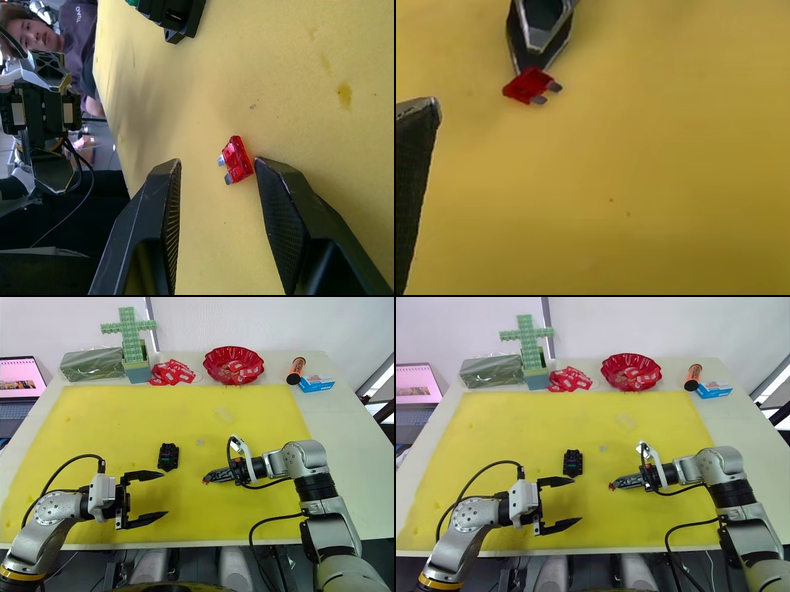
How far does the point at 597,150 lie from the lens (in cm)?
19.4

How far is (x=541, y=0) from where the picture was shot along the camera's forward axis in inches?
8.29

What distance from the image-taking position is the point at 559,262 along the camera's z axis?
16.2 centimetres

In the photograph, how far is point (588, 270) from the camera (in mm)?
159

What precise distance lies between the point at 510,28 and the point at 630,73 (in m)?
0.052

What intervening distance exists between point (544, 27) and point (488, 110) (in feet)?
0.128

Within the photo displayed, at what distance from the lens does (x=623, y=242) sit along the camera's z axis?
16.5 centimetres

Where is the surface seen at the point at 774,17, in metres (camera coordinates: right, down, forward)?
(0.084, -0.061, 0.252)

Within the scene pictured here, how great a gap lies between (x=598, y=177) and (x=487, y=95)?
64 millimetres

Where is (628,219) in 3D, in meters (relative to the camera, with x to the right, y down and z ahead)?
(0.010, 0.021, 0.172)

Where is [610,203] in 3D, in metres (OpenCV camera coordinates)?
(0.005, 0.017, 0.177)

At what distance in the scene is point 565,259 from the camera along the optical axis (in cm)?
16.2

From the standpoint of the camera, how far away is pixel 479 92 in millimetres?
221

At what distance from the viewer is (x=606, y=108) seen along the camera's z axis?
21.0cm

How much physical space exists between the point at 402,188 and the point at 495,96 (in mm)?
140

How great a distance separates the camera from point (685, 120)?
0.203m
